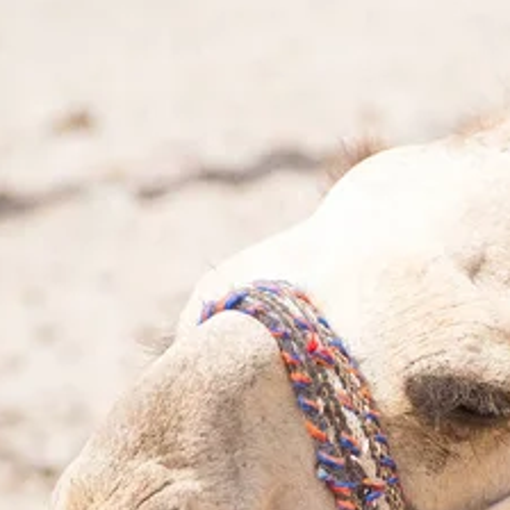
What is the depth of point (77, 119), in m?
28.89
